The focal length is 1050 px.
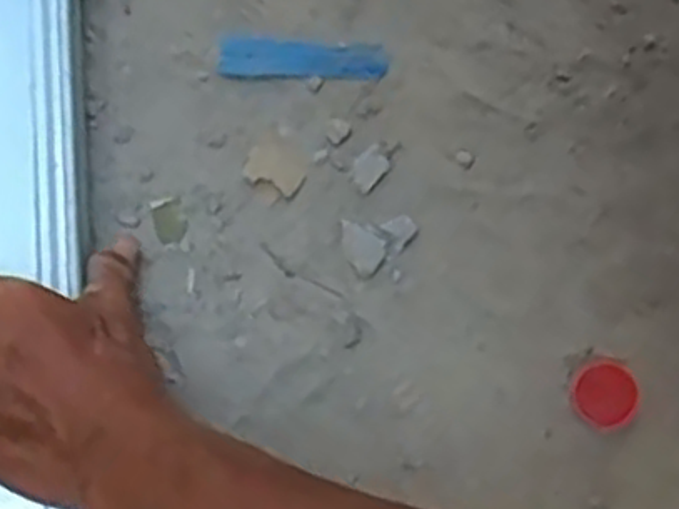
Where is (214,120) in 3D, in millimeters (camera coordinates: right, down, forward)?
(-66, -70, 546)

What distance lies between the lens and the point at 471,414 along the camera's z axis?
19.93 inches

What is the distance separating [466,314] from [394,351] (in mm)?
40

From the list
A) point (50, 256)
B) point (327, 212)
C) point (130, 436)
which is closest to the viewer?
point (130, 436)

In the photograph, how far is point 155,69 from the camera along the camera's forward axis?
21.88 inches

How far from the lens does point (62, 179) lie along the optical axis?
496mm

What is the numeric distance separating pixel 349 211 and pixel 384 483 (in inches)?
5.34

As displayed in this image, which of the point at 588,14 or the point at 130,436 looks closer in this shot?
the point at 130,436

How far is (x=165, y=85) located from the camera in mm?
552

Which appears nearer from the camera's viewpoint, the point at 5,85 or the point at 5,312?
the point at 5,312

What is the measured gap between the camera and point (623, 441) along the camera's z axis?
0.505 m

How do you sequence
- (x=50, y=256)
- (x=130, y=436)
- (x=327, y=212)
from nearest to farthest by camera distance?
(x=130, y=436)
(x=50, y=256)
(x=327, y=212)

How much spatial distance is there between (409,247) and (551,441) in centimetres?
11.6

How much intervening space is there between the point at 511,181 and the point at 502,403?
11.4cm

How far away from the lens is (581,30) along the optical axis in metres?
0.567

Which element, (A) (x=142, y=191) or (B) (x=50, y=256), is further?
(A) (x=142, y=191)

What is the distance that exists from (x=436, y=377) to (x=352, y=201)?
0.323ft

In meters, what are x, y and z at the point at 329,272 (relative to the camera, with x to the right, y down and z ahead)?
(-0.005, 0.009, 0.520)

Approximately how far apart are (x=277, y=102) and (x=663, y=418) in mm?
249

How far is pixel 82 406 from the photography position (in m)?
0.412

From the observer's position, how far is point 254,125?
54.4 centimetres

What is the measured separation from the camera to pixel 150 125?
54.4cm

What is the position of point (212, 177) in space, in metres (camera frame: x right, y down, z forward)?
(-0.065, -0.039, 0.535)
